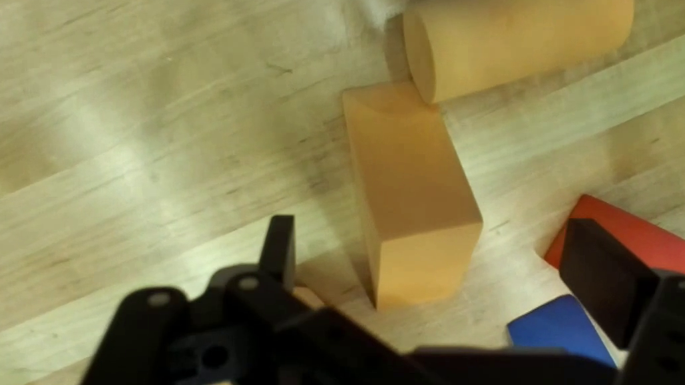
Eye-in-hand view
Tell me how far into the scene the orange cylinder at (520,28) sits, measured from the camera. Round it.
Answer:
around 0.17 m
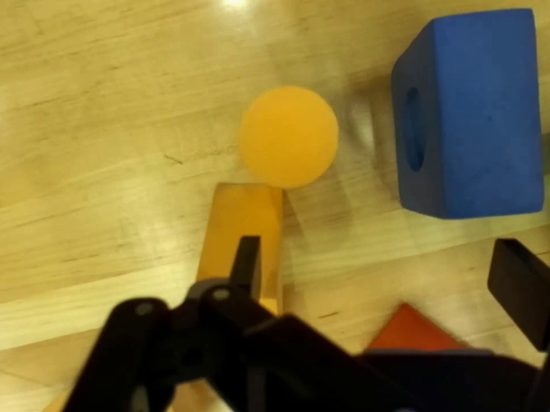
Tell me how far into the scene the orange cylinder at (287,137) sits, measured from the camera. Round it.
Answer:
around 0.16 m
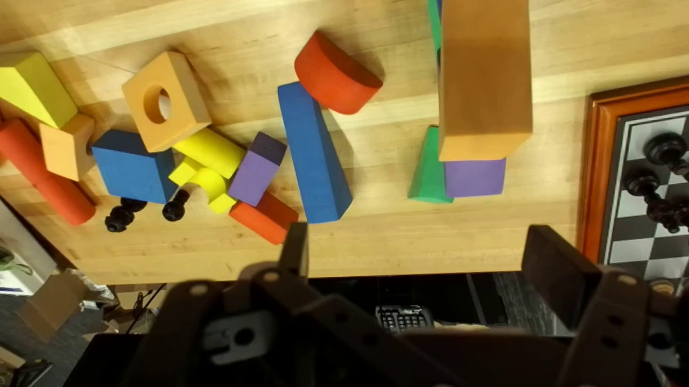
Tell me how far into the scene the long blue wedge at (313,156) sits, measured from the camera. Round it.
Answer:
around 0.41 m
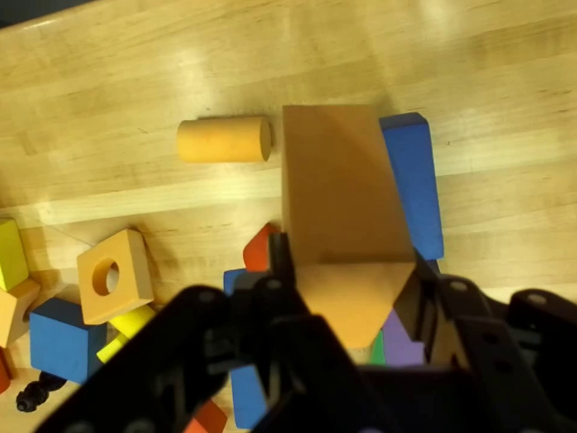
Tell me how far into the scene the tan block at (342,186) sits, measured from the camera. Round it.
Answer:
around 0.15 m
